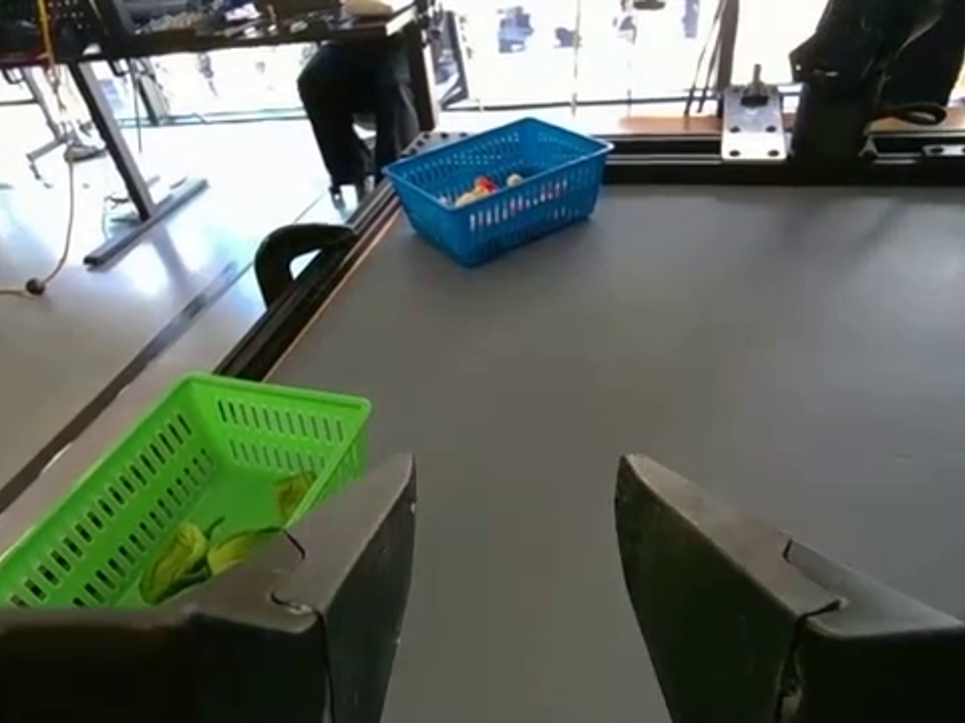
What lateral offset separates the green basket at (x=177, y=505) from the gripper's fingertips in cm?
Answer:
left by 15.7 centimeters
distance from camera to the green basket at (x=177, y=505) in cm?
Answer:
33.3 centimeters
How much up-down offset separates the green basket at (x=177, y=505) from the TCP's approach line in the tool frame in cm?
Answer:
down by 12.4 centimeters
